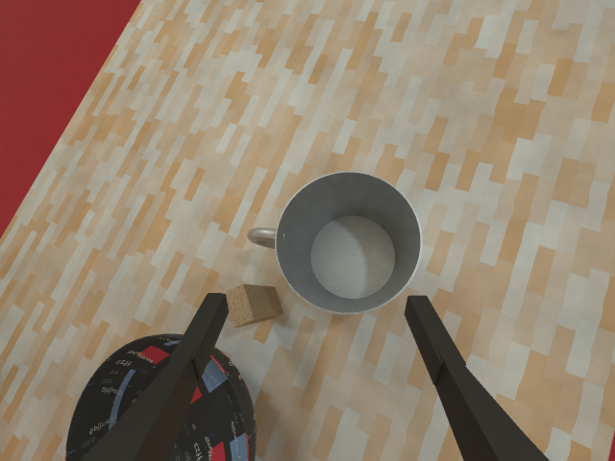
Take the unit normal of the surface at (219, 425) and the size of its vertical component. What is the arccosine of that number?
about 0°
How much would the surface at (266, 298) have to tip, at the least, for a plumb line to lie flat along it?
about 0°
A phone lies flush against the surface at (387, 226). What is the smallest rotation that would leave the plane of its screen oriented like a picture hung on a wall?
about 7°
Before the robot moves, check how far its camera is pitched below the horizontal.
about 71°
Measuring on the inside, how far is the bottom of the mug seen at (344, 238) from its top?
about 81 mm
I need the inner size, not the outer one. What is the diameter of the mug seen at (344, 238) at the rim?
about 93 mm
